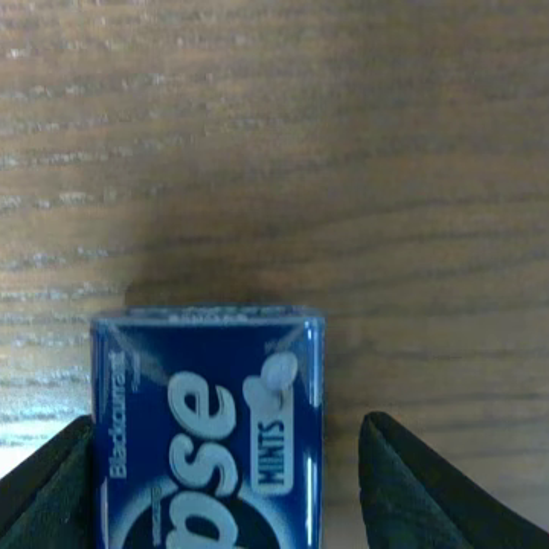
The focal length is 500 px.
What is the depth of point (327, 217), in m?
0.103
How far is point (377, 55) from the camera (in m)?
0.103
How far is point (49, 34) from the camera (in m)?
0.103
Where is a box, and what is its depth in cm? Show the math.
Pixel: (208, 371)
Endpoints: (96, 427), (321, 427)
Span in pixels = 321 - 96 = 225 px
Actual span ≈ 3.7 cm
Distance from the camera = focal length * actual span / span in pixels = 500 * 3.7 / 225 = 8.2 cm
